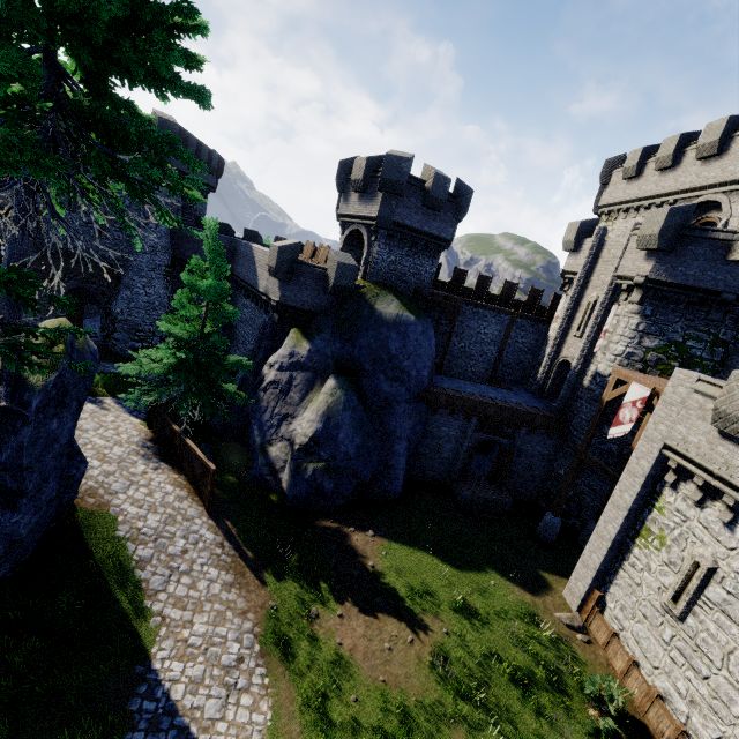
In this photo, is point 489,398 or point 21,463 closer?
point 21,463

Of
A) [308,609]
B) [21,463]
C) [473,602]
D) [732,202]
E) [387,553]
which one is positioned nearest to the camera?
[21,463]

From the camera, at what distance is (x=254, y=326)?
26.0 meters

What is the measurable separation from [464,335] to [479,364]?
261cm

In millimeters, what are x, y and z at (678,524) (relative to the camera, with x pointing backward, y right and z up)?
(-12672, 10593, -5326)

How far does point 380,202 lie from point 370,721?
2150cm

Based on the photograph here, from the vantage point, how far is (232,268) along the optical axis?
29266mm

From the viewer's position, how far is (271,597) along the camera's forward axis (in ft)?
42.2

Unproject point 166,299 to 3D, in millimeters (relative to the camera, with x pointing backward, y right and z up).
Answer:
(-29344, -16093, 5548)

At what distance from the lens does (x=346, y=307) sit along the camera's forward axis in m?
20.6

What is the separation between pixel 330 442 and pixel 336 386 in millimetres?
2820

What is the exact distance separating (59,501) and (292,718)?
8.51 meters

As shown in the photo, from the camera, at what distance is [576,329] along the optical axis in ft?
75.5

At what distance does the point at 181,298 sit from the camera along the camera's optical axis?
16.7 m

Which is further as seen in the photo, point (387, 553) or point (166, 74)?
point (387, 553)

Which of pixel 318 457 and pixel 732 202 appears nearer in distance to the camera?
pixel 318 457

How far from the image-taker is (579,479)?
21234 mm

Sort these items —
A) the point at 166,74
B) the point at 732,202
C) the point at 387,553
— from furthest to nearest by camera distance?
the point at 732,202 > the point at 387,553 > the point at 166,74

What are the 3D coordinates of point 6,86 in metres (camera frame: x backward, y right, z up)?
(-3.64, -3.58, 2.80)

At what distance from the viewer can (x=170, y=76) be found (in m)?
6.90

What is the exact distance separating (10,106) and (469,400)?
65.3 ft

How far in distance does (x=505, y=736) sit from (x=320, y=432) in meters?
12.4

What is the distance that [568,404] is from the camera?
73.7ft
